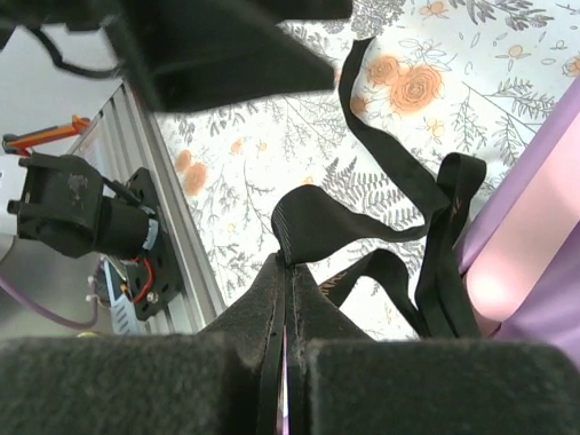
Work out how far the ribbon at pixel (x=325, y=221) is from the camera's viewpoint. Looks like 14.0 centimetres.
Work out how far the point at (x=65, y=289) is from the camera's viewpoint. Looks like 62.8 centimetres.
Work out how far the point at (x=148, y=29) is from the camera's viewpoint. Looks like 18.1 centimetres.
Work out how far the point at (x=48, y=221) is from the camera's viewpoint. Looks like 41.7 centimetres.
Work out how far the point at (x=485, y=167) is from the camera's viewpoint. Looks like 29.7 centimetres.
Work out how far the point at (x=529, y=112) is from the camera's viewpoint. Looks like 30.3 centimetres.
